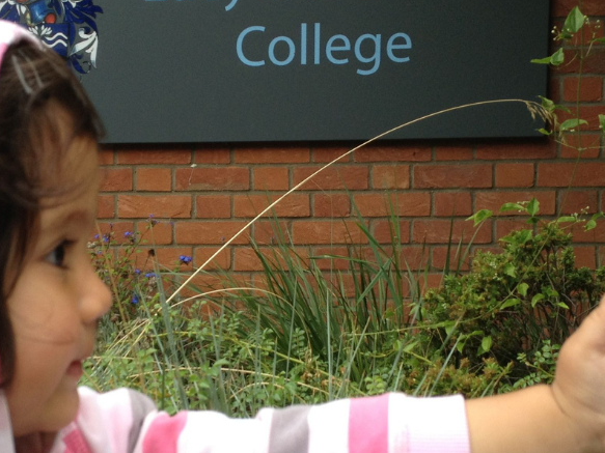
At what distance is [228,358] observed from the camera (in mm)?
2647

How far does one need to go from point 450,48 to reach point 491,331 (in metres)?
1.42

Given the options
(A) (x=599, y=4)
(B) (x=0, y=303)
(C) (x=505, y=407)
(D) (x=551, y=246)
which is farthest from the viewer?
(A) (x=599, y=4)

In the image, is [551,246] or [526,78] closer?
[551,246]

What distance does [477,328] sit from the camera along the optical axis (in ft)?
9.49

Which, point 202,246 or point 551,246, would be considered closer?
point 551,246

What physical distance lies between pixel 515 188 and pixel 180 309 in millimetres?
1538

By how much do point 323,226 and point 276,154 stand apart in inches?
14.4

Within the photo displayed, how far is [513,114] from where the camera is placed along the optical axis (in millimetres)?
3915

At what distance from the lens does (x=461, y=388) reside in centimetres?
244

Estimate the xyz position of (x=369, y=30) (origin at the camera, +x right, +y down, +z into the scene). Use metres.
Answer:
(0.27, -0.80, 3.96)

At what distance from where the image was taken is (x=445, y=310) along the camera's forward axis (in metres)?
2.91

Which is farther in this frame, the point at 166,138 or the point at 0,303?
the point at 166,138

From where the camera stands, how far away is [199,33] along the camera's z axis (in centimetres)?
402

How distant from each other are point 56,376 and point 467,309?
2.11 metres

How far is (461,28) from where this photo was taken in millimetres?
3926

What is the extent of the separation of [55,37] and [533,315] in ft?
7.58

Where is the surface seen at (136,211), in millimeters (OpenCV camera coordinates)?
(-724, -64, 4100)

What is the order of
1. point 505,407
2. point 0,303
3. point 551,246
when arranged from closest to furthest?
point 0,303 → point 505,407 → point 551,246

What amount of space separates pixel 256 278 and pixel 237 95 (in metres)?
0.77

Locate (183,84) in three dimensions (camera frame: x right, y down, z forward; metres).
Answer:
(-0.51, -0.60, 4.03)

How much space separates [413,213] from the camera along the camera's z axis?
399cm

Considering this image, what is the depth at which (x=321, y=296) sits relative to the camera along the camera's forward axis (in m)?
3.21
